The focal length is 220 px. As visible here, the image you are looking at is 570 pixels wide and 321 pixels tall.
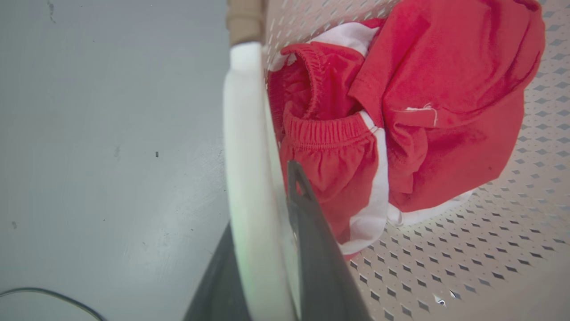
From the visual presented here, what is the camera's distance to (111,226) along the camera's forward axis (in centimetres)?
41.3

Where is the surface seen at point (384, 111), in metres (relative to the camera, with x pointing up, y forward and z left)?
(0.037, 0.191, -0.089)

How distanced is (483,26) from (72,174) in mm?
658

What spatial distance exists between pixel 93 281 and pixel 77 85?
380 mm

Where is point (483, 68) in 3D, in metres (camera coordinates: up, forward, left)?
(0.081, 0.197, -0.189)

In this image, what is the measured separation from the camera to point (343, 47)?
206mm

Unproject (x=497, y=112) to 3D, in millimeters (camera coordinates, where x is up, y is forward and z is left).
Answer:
(40, 199, -204)

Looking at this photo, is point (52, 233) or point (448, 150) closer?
point (448, 150)

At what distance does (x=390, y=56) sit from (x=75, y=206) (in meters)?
0.577

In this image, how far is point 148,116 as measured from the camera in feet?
1.363

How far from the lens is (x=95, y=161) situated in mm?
408

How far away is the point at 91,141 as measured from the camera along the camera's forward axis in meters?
0.408

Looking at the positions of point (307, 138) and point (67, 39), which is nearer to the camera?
point (307, 138)

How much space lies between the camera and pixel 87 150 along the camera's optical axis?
407mm

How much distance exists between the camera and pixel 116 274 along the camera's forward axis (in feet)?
1.347

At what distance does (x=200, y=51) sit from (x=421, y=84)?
39.3 cm

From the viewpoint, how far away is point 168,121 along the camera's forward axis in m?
0.418

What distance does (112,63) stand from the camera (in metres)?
0.411

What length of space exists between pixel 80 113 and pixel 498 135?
2.092ft

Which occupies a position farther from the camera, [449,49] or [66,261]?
[66,261]

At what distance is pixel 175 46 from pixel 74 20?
0.204 m
